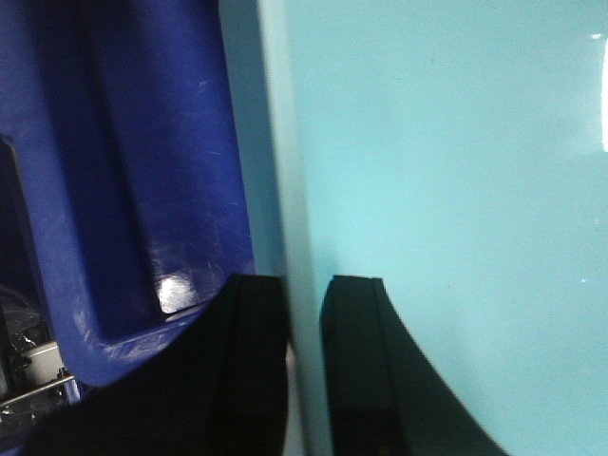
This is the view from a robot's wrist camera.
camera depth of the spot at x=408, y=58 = 0.169 m
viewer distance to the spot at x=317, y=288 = 0.158 m
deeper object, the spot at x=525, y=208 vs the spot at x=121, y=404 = the spot at x=525, y=208
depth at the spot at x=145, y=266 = 0.309 m
